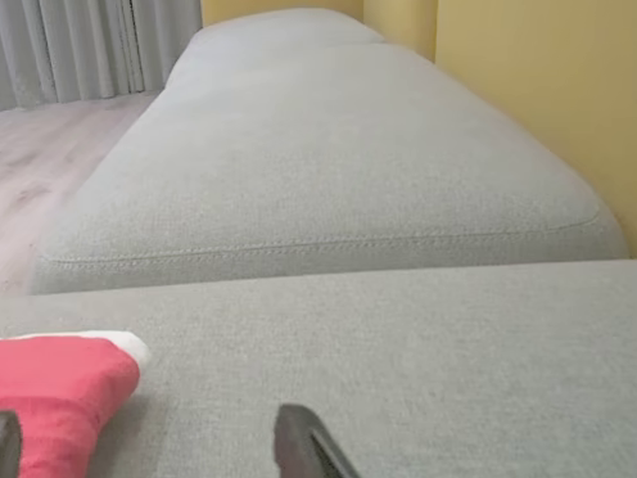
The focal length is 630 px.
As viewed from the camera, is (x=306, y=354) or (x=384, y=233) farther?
(x=384, y=233)

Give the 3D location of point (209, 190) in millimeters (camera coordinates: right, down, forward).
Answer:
(-108, -50, 658)

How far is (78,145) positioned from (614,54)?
7.293 feet

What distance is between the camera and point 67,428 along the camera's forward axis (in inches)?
7.77

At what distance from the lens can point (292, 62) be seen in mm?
1352

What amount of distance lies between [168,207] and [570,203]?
14.06 inches

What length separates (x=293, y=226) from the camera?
60.3 centimetres

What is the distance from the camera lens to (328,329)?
34.8 centimetres

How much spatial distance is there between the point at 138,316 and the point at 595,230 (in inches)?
16.52

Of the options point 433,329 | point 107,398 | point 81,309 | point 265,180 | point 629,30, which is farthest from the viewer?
point 629,30

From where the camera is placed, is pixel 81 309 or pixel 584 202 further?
pixel 584 202

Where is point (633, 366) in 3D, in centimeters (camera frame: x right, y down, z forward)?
(13.5, 5.8, 31.5)

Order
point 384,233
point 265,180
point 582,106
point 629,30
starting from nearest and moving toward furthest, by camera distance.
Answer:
point 384,233 < point 265,180 < point 629,30 < point 582,106

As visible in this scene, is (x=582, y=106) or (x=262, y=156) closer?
(x=262, y=156)

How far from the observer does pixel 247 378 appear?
296 mm

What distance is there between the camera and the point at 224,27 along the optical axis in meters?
2.419

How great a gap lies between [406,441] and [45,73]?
3860 mm

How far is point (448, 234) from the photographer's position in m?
0.597

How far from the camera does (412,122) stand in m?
0.828

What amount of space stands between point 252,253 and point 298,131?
0.267 m

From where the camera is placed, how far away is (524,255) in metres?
0.599

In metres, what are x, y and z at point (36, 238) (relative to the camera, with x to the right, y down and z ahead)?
(-0.741, -0.021, 1.619)

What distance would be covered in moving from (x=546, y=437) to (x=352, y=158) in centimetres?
47.1
